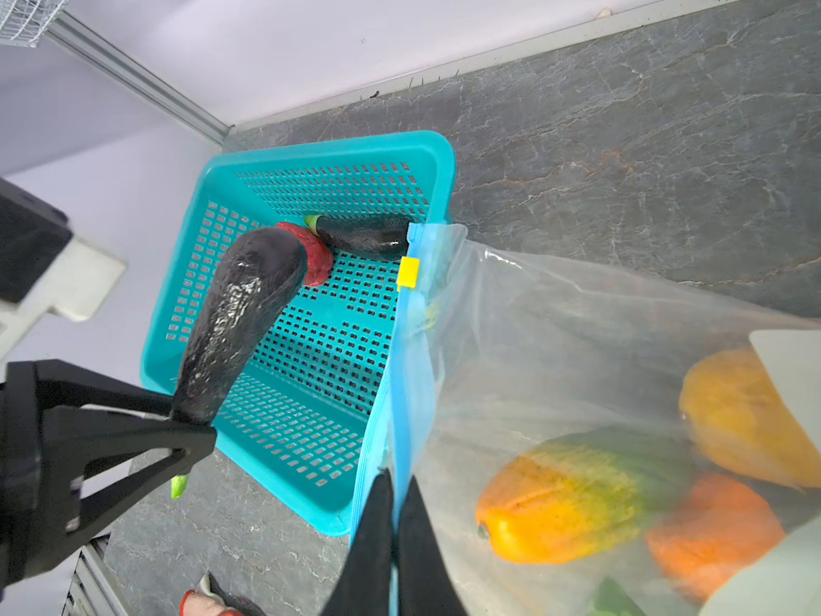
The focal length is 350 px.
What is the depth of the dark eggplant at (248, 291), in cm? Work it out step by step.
Physical size ~ 11.3 cm
Opposite edges: (172, 407), (289, 230)
Apparent size = sqrt((289 - 172)**2 + (407 - 230)**2) = 212 px
Depth = focal length * physical size / apparent size = 350 * 11.3 / 212 = 18.7 cm
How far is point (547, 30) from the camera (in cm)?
34.1
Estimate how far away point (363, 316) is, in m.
0.373
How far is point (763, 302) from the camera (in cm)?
21.1
